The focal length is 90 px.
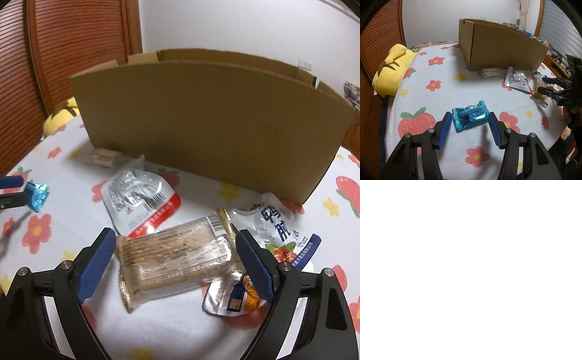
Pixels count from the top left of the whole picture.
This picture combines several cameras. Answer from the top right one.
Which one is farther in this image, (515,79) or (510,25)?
(510,25)

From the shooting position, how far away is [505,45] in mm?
170

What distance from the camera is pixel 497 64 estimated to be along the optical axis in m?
0.22

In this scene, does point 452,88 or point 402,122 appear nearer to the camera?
point 402,122

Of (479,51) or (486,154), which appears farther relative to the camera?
(479,51)

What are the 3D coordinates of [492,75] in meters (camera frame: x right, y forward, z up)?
(0.054, 0.207, 0.042)

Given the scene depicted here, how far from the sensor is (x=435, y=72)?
0.21 metres

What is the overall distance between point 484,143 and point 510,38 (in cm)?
22.0

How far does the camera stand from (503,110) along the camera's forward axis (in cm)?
15.4

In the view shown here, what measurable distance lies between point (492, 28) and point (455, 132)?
20.3cm

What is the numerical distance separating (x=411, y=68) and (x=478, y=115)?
0.777ft

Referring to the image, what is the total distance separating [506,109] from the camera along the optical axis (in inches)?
6.11

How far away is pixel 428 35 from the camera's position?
1.47 m

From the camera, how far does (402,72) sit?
363 mm

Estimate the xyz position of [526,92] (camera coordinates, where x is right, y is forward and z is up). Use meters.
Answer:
(0.150, 0.191, -0.001)

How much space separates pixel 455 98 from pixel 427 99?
2.23 inches

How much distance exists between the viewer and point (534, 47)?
179mm

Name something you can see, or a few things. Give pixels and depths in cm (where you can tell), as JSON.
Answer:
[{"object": "yellow plush", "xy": [392, 69]}, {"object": "flowered blanket", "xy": [443, 88], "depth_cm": 17.4}, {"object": "tall open cardboard box", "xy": [498, 45], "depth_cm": 16.9}, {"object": "shiny blue candy packet", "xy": [470, 117], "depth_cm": 12.7}, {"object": "beige packet", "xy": [489, 72], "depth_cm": 20.3}]
